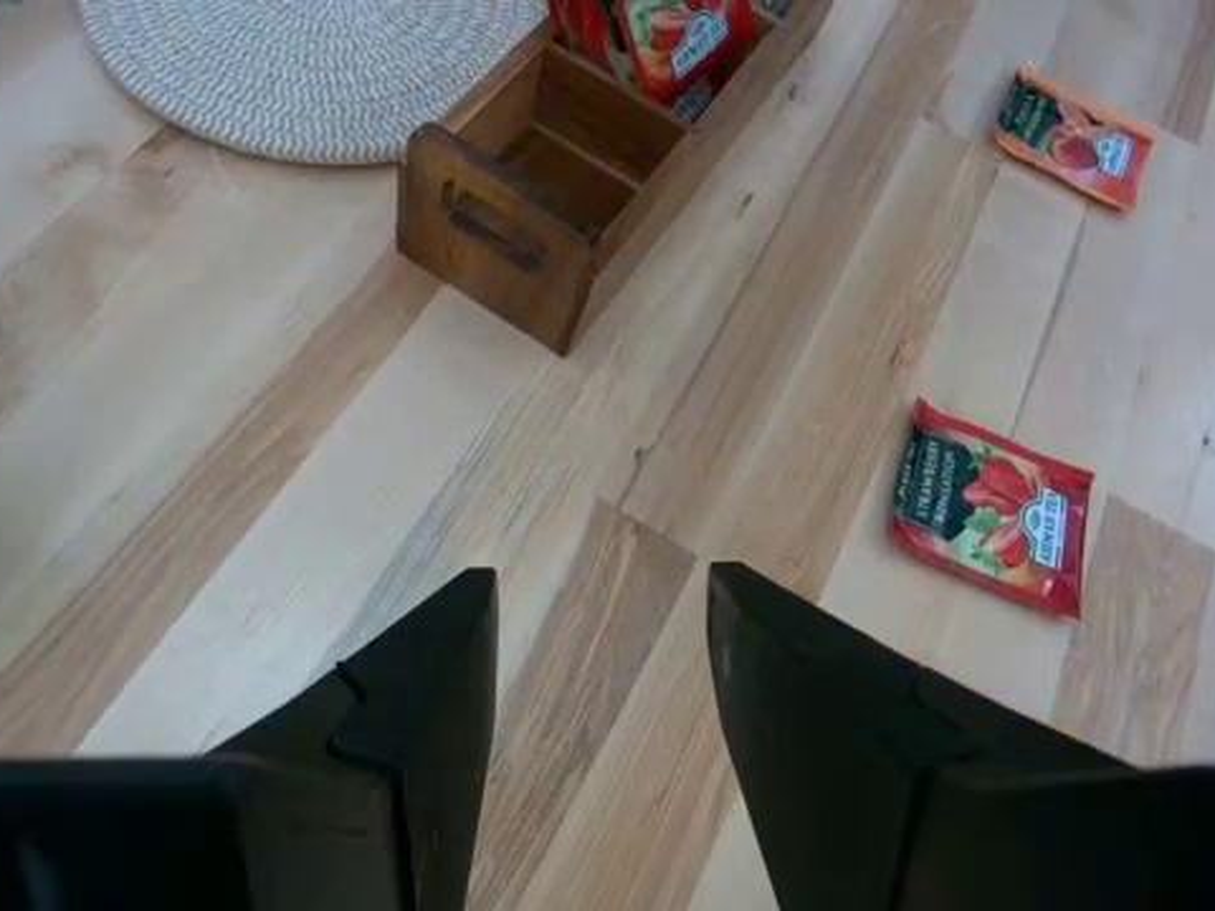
### Give the depth of the wooden box near column 537, row 137 relative to the camera.
33.5 cm.

### Determine whether the red tea packet near column 988, row 520 is narrower than 6 cm.
No.

### How far away does the red tea packet near column 988, row 520 sit from the point where this was shot?
30.2 cm.

### Now find how far the wooden box near column 537, row 137 is from the red tea packet near column 988, row 520.
23.0 cm.

